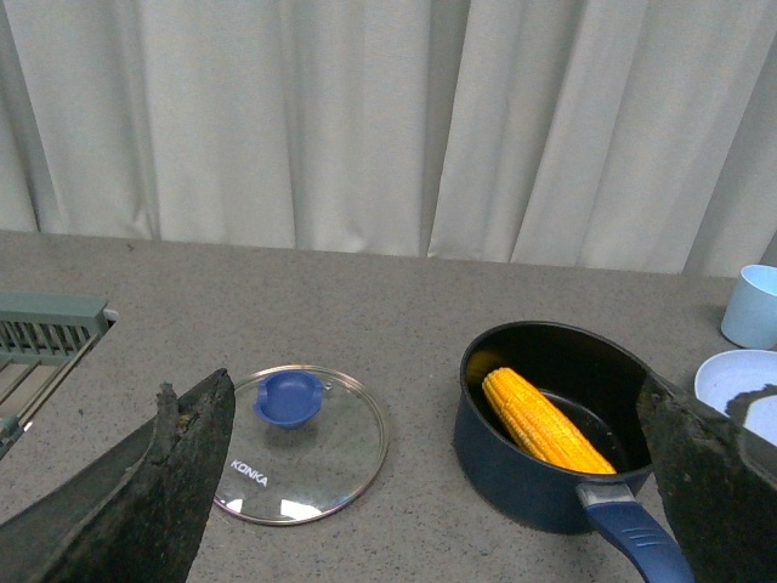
Input: gripper has to go left to reach the pot at (591,379)? Reply YES or NO.
Output: NO.
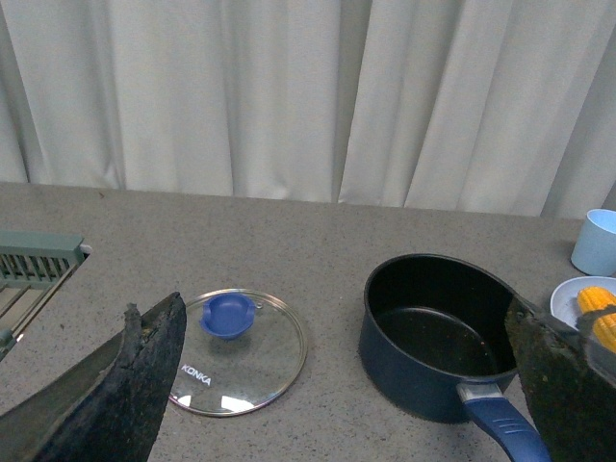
Input: gripper has to go left to reach the pot at (435,348)? Reply YES or NO.
Output: NO.
